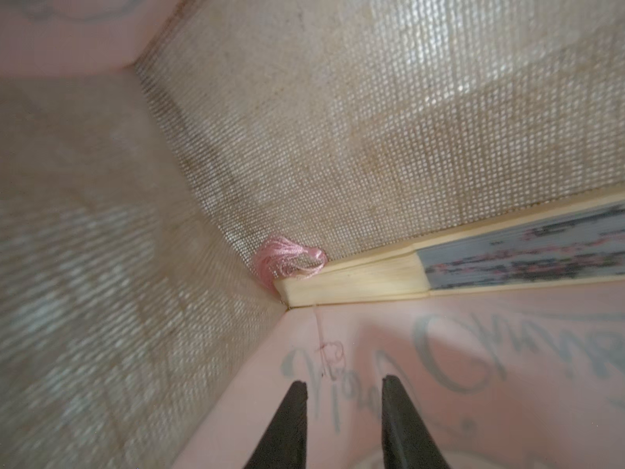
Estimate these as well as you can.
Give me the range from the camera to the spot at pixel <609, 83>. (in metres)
0.080 m
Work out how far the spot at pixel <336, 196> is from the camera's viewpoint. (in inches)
4.8 in
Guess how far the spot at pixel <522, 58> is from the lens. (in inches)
3.3 in
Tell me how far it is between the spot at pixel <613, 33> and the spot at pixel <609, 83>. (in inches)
0.5 in
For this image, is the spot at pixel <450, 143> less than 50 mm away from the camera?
nope
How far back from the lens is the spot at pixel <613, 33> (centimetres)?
7.5 cm
